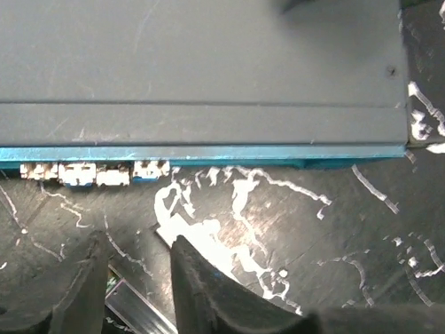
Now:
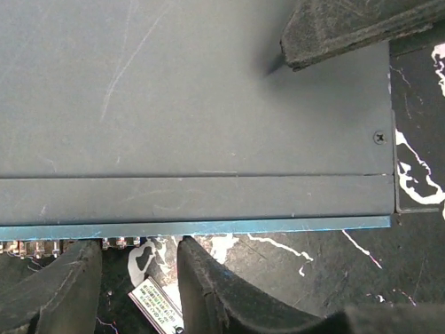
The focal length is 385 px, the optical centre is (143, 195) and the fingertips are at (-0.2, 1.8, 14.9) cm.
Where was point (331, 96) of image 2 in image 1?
[344, 34]
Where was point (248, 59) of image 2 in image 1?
out of view
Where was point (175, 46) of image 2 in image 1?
out of view
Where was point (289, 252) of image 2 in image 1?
[307, 196]
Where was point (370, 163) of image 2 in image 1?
[384, 96]
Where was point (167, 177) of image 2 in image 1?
[194, 104]
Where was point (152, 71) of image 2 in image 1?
[180, 7]
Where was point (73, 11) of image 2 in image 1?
out of view
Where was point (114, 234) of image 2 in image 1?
[146, 155]
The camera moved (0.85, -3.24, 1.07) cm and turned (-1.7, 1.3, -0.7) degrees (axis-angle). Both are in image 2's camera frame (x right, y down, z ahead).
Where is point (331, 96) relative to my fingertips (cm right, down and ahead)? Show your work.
In image 1: (344, 34)
Lens distortion: small
With the camera's turn undone = (344, 34) rotated by (1.7, -1.3, 0.7) degrees = (338, 25)
Parallax in y = 25 − 96 = -71 px
Pixels from centre = 25 − 195 = -170 px
Depth = (focal length × move down − pixels from centre × move ahead) ÷ parallax = (385 × (-3.24) − (-170) × 1.07) ÷ (-71) = (-1247.4 − (-181.9)) ÷ (-71) = -1065.5 ÷ (-71) = 15.0 cm
Right of the camera = (x − centre x) × depth ÷ focal length = (331 − 143) × 15.0 ÷ 385 = 7.3 cm
Down from the camera = (y − centre y) × depth ÷ focal length = (96 − 195) × 15.0 ÷ 385 = -3.9 cm
Offset = (right, down, depth) − fingertips = (7.3, -3.9, 15.0) − (-0.2, 1.8, 14.9) = (7.5, -5.7, 0.1) cm
Would closing now pinch that exact spot? no
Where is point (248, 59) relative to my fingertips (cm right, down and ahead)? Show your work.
In image 1: out of view, so can't triangulate
Depth ≈ 14.1 cm
Right of the camera = (x − centre x) × depth ÷ focal length = (248 − 143) × 14.1 ÷ 385 = 3.8 cm
Down from the camera = (y − centre y) × depth ÷ focal length = (59 − 195) × 14.1 ÷ 385 = -5.0 cm
Offset = (right, down, depth) − fingertips = (3.8, -5.0, 14.1) − (-0.2, 1.8, 14.9) = (4.0, -6.8, -0.8) cm
Would closing now pinch that exact spot? no
